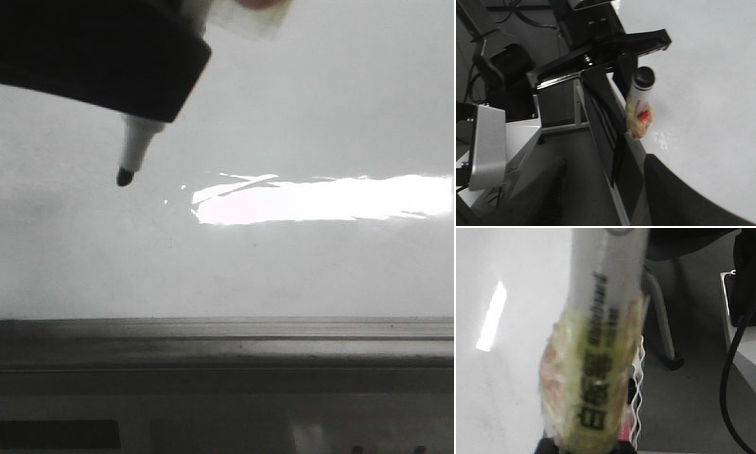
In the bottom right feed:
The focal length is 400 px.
Say whether the whiteboard marker @ (x=606, y=297) is located less than 0.06 meters from the camera that shot this.
No
The spot at (x=572, y=433) or the spot at (x=707, y=403): which one is farther away from the camera?
The spot at (x=707, y=403)
Can you tell how far the spot at (x=702, y=296) is from the camera (m)?
About 1.457 meters
Looking at this photo, what's the depth of the spot at (x=512, y=300) (m)?
About 0.310 meters
